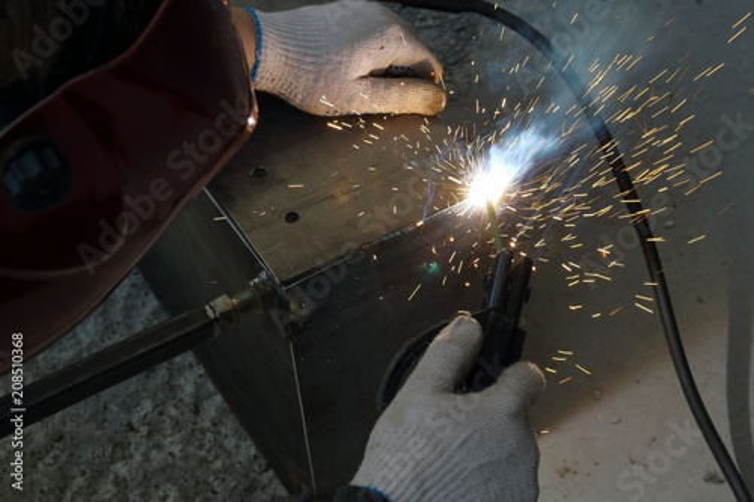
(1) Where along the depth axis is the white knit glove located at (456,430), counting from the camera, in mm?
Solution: The white knit glove located at (456,430) sits about 885mm away.
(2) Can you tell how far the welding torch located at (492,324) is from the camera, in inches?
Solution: It's roughly 35.7in from the lens.
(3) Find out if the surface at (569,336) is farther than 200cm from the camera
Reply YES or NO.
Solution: NO
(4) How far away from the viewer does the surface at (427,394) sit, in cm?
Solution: Roughly 89.9cm.
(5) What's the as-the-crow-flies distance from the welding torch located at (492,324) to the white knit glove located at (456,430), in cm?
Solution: Around 9.3cm.
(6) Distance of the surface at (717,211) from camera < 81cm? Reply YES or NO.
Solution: NO
